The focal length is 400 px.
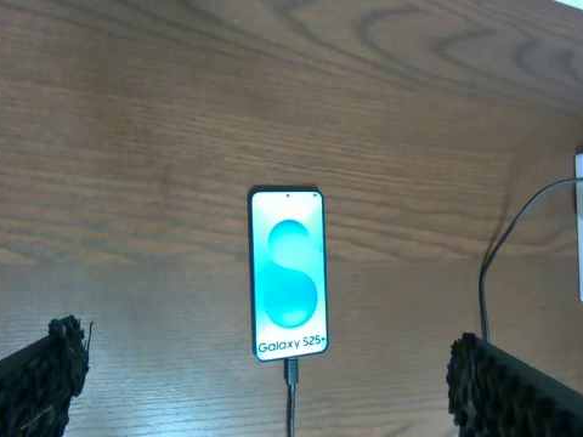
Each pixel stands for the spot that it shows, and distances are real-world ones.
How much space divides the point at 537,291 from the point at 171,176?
0.479m

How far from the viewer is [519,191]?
519mm

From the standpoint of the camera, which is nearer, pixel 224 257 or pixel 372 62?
pixel 224 257

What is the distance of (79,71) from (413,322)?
408mm

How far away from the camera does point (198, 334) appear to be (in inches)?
13.50

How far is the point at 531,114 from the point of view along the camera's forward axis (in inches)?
21.01

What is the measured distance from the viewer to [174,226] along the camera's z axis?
1.108 feet

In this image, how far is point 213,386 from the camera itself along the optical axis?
34.7 cm

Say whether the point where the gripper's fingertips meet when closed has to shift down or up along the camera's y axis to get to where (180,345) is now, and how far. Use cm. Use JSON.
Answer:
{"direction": "down", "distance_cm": 7.6}

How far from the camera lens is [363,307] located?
16.35 inches

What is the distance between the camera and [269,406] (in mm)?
368

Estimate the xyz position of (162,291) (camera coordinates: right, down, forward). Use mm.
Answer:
(-111, 63, 331)

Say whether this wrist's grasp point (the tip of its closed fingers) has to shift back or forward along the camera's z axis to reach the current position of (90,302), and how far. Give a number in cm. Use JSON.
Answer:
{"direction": "forward", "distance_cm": 21.3}

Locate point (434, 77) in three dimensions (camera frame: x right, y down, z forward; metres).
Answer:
(0.165, -0.164, 0.467)

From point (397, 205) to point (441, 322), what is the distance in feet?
0.472

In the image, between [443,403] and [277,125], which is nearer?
[277,125]

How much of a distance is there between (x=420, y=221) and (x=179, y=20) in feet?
1.055

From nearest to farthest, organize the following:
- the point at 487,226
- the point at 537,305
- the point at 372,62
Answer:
1. the point at 372,62
2. the point at 487,226
3. the point at 537,305

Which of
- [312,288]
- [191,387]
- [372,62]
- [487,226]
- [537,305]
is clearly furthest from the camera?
[537,305]

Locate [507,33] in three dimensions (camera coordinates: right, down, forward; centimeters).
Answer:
(27.6, -23.9, 52.2)

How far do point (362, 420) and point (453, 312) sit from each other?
16.1 centimetres

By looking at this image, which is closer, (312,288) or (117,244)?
(117,244)

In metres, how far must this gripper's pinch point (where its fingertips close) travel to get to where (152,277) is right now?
0.259

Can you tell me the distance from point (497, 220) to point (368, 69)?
0.246 m

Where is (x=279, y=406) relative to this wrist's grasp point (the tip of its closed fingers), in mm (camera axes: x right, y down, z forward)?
(-4, 144, 278)

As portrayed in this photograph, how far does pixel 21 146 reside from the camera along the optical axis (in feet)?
0.955

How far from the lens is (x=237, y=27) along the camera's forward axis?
369 mm
